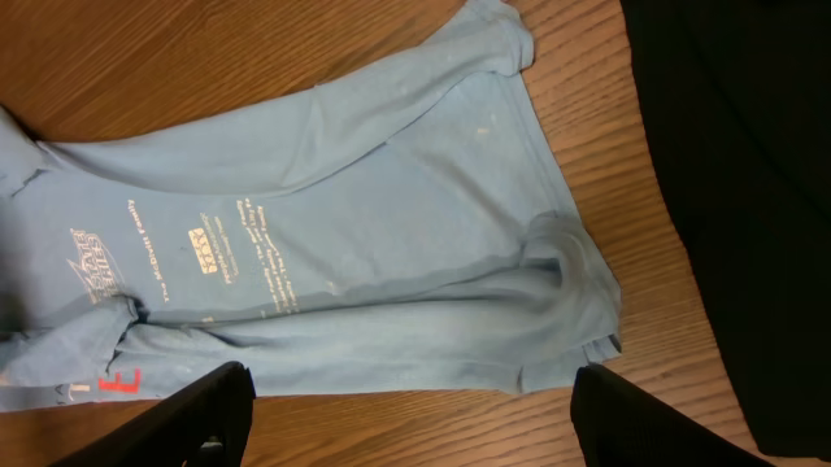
Which half of a non-mirrored copy of this photo contains the part of the black cloth at (731,56), right or left?

Right.

Is the black cloth at (731,56) farther from the right or left edge of the photo?

Left.

